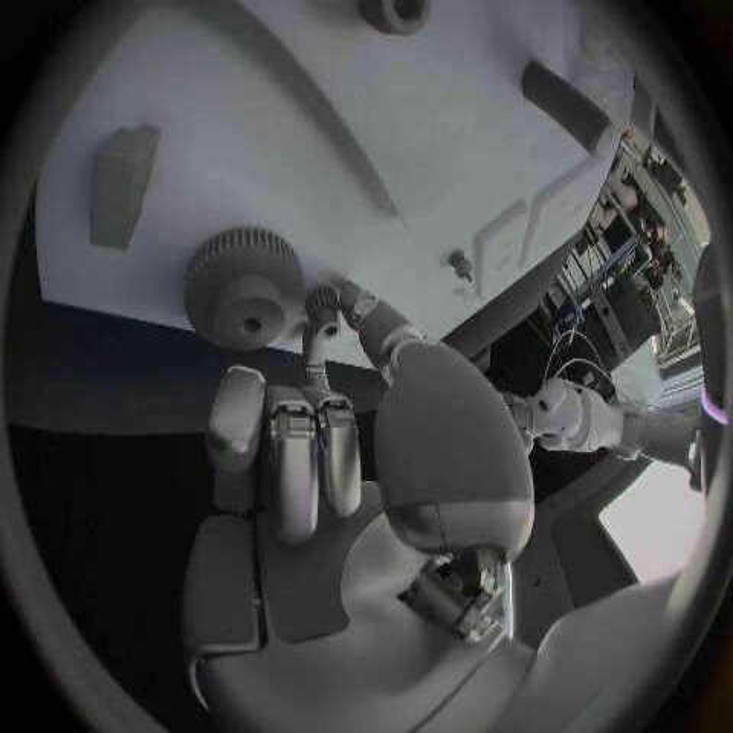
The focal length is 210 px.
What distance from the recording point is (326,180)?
2.76 inches

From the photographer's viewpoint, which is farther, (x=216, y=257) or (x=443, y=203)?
(x=443, y=203)

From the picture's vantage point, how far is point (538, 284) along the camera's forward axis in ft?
1.060

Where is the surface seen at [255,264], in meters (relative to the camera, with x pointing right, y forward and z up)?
(-0.043, 0.073, 0.033)

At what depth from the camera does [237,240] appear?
0.066m

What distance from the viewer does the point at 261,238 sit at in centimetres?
7.2

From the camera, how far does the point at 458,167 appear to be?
0.077 m

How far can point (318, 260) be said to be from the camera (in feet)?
0.334

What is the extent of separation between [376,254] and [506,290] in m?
0.274

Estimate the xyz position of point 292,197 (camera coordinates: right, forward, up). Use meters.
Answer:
(-0.028, 0.070, 0.054)

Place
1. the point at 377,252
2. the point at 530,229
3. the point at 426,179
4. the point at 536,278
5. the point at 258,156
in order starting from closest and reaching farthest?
the point at 258,156, the point at 426,179, the point at 377,252, the point at 530,229, the point at 536,278

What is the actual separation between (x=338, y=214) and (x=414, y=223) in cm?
4.4

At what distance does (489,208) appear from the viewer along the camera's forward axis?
0.113m

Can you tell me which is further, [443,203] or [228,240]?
[443,203]

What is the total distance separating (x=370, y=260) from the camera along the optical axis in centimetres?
11.8

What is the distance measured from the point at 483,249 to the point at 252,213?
16.1cm

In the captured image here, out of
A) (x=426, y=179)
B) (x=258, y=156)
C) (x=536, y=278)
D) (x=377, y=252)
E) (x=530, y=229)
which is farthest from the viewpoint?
(x=536, y=278)

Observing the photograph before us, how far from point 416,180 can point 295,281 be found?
0.220ft

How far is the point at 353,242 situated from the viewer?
10.2cm

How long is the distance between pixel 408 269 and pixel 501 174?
0.277 feet

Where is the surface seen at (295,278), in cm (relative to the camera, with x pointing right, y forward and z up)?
(-3.0, 8.9, 3.2)

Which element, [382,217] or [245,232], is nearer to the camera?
[245,232]

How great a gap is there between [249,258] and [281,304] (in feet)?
0.072
